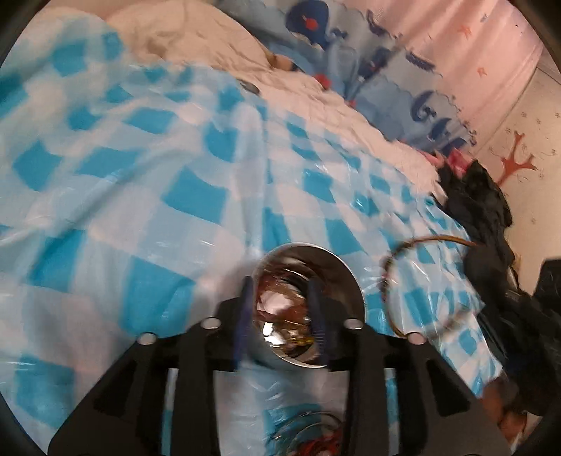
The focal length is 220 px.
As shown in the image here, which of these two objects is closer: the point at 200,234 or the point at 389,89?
the point at 200,234

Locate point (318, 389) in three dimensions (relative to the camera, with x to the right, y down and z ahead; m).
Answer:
(0.035, 0.139, 0.147)

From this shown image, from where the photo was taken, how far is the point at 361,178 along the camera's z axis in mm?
431

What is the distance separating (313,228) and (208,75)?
1.114ft

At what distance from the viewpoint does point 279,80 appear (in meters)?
0.621

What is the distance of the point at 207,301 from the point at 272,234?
100mm

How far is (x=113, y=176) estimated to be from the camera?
0.130 metres

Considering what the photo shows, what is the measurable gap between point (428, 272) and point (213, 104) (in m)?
0.455

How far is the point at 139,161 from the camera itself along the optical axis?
152 mm

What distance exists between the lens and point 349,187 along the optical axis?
1.256ft

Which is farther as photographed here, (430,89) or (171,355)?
(430,89)

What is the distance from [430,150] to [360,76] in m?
0.714

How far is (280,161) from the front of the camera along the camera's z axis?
325 mm

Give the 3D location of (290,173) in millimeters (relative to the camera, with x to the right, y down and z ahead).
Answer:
(18, -83, 317)

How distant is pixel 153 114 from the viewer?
218 millimetres

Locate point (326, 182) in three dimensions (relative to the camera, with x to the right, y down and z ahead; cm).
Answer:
(8.1, -7.8, 35.3)

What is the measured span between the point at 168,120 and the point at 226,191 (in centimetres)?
13.2

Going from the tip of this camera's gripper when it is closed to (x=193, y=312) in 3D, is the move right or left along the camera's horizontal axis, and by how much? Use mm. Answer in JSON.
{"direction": "left", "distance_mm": 62}

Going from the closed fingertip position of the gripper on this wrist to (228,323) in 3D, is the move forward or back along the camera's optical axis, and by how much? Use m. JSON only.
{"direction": "back", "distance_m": 0.052}

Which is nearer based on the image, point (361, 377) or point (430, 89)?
point (361, 377)

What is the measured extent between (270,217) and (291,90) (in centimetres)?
60.2

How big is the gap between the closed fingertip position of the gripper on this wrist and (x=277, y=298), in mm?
49

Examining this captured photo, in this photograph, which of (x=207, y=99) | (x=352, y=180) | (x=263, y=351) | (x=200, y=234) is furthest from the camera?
(x=352, y=180)

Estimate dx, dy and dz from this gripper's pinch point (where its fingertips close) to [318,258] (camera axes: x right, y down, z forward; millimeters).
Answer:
(35, -9, 53)

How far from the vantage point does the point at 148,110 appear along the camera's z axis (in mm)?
217

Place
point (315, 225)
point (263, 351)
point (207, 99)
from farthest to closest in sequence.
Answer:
point (207, 99), point (315, 225), point (263, 351)

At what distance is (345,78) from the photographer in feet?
2.593
